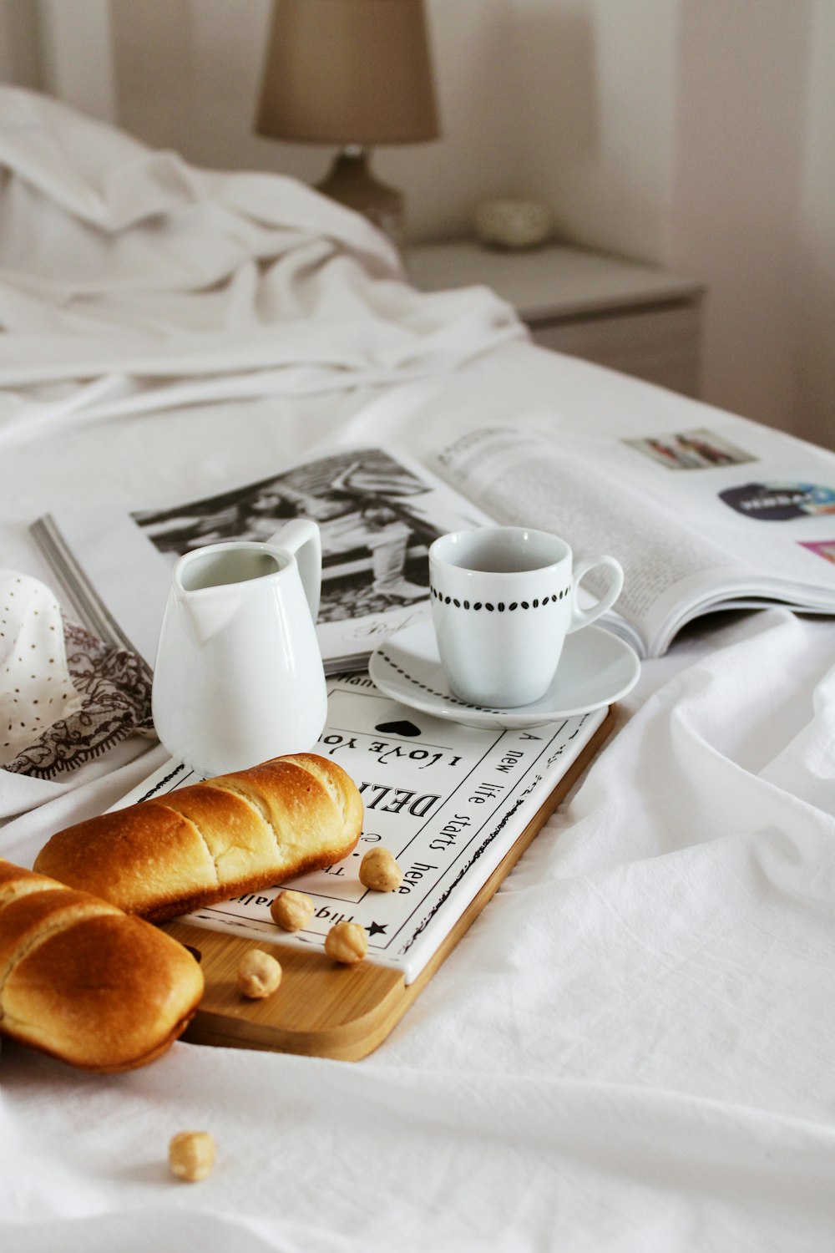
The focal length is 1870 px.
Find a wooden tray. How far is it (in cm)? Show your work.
Location: (330, 986)
Edge pixels: (194, 1042), (611, 731)
Size in pixels = √((611 − 194)² + (1042 − 731)²) = 520 px
Actual size ≈ 18.9 cm
Distance from the camera = focal length × actual size / size in pixels = 1870 × 18.9 / 520 = 68.0 cm
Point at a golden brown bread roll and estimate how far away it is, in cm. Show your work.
Location: (213, 839)
Edge pixels: (35, 869), (361, 801)
Size in pixels = √((361 − 35)² + (869 − 801)²) = 333 px
Actual size ≈ 12.7 cm
Distance from the camera = focal length × actual size / size in pixels = 1870 × 12.7 / 333 = 71.3 cm
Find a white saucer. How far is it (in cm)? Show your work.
Location: (566, 694)
Edge pixels: (368, 672), (636, 679)
Size in pixels = √((636 − 368)² + (679 − 672)²) = 268 px
Actual size ≈ 12.5 cm
Distance from the camera = focal length × actual size / size in pixels = 1870 × 12.5 / 268 = 87.2 cm
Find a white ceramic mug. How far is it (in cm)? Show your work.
Location: (507, 609)
Edge pixels: (464, 699), (544, 531)
Size in pixels = √((544 − 464)² + (699 − 531)²) = 186 px
Actual size ≈ 8.4 cm
Distance from the camera = focal length × actual size / size in pixels = 1870 × 8.4 / 186 = 84.5 cm
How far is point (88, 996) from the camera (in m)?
0.63
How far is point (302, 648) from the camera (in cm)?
78.5
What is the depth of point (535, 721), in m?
0.83
